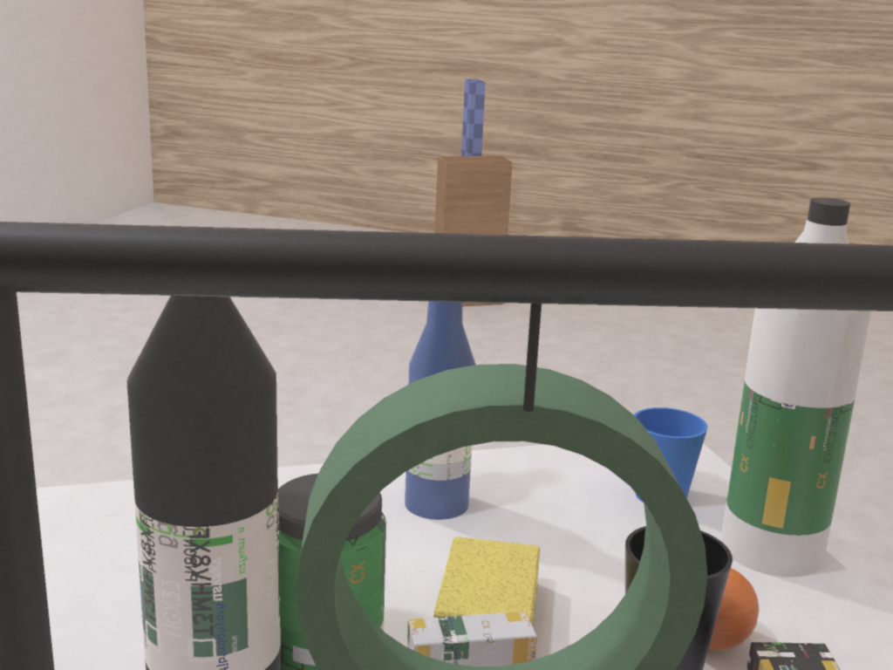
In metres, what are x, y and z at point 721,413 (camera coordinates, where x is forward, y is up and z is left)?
(2.787, -0.208, -0.735)

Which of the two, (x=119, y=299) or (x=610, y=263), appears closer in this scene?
(x=610, y=263)

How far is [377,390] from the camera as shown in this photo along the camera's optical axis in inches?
111.59

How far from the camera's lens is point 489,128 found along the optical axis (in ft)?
13.936

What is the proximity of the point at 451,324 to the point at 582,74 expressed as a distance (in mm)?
3370

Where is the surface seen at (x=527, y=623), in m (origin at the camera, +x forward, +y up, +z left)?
(0.676, -0.187, -0.052)

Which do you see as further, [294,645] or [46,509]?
[46,509]

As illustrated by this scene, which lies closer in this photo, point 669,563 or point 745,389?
point 669,563

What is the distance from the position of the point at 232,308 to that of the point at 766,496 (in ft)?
1.593

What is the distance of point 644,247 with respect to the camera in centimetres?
20.7

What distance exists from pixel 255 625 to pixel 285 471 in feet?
1.208

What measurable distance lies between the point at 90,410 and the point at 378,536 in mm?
2109

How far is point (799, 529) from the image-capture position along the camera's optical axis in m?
0.861

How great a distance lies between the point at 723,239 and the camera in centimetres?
410.2

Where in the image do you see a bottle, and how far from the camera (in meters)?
[794,424], 0.832 meters

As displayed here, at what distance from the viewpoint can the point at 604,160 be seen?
4.147m

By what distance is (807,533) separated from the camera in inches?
34.01

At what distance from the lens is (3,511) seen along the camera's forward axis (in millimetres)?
214
